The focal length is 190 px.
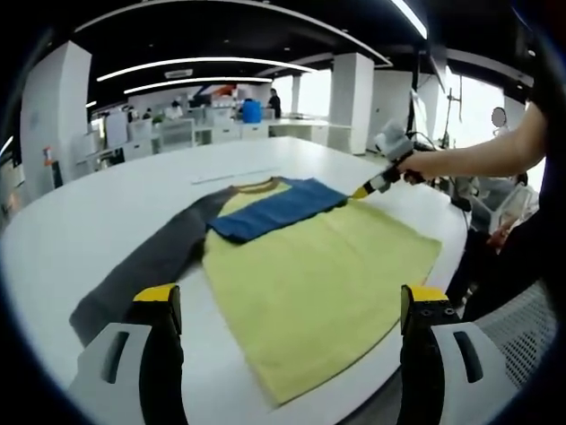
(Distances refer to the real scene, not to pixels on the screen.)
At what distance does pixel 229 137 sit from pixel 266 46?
3.462 meters

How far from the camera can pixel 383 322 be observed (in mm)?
167

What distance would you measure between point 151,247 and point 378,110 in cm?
546.9

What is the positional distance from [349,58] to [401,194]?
181.21 inches

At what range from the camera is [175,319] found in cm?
7.7

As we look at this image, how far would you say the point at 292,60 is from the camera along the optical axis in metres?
4.472

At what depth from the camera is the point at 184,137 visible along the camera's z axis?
1.907m

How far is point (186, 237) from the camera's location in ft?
0.908

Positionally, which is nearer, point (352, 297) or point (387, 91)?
point (352, 297)

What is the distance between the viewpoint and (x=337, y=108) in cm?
398.0

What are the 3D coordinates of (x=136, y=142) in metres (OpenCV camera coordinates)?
(-1.700, -0.789, 1.603)

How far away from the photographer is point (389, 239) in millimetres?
299

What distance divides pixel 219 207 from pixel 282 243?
161 mm

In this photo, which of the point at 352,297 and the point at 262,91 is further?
the point at 262,91

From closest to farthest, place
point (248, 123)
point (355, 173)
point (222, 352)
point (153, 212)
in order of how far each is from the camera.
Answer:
point (222, 352)
point (153, 212)
point (355, 173)
point (248, 123)

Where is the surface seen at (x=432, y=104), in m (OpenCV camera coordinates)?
(3.501, -2.520, 2.868)

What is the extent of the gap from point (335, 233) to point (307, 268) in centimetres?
10.0

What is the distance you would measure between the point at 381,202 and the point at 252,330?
1.348 ft

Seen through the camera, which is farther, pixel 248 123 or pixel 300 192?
pixel 248 123

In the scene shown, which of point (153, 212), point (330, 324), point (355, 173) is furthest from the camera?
point (355, 173)

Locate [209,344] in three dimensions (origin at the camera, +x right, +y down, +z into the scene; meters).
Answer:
(-0.074, 0.132, 0.146)

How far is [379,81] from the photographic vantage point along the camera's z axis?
12.194 ft

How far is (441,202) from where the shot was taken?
454 mm
